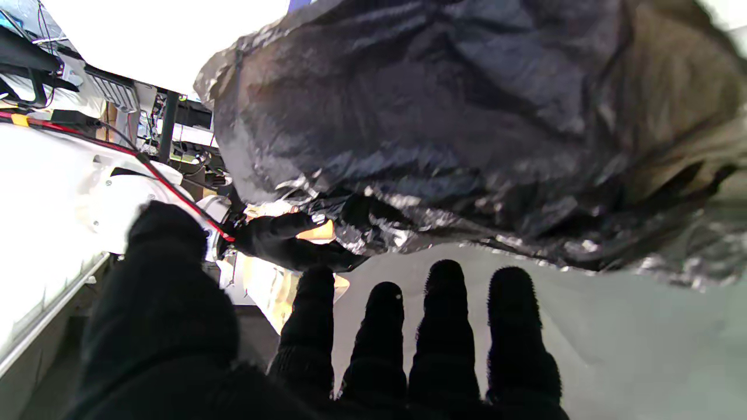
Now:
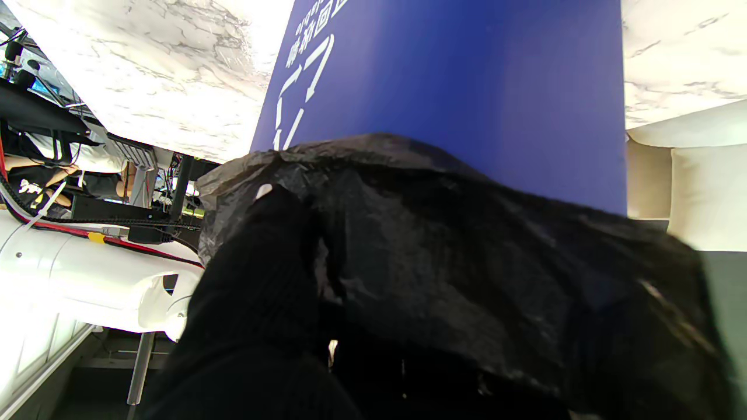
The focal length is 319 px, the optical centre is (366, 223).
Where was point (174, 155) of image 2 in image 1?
[157, 94]
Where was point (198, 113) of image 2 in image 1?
[183, 39]
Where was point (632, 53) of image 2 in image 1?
out of view
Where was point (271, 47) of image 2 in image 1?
out of view
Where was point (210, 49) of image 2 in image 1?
out of view
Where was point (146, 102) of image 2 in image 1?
[126, 25]
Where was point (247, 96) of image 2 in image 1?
[237, 17]
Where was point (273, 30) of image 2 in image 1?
out of view
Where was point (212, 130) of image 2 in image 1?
[198, 61]
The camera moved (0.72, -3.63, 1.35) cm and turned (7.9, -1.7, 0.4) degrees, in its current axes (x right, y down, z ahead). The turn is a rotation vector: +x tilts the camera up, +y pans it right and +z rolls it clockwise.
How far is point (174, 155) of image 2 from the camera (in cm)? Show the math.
In image 1: (157, 94)
Lens distortion: small
Corrected for the turn = (157, 94) rotated by (-7.9, 1.7, -0.4) degrees = (178, 146)
Disparity in y = 146 − 155 = -9 px, too small to triangulate
Depth ≈ 123.0 cm
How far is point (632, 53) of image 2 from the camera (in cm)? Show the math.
In image 1: out of view, so can't triangulate
Depth ≈ 28.4 cm
